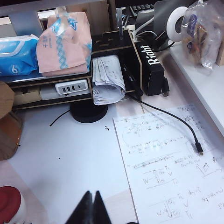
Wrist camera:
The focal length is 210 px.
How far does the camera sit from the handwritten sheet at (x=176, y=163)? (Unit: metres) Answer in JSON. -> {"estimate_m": 0.429}
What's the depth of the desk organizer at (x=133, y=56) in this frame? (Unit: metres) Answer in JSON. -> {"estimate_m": 0.552}
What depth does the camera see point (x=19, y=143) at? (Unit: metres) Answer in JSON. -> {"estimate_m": 0.511}
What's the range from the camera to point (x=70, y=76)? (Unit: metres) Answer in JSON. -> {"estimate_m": 0.499}
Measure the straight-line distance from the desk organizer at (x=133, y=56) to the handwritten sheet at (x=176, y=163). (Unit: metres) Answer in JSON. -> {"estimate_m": 0.286}
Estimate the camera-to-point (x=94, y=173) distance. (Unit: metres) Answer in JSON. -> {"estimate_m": 0.432}
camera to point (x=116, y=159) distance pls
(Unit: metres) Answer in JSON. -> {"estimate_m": 0.452}
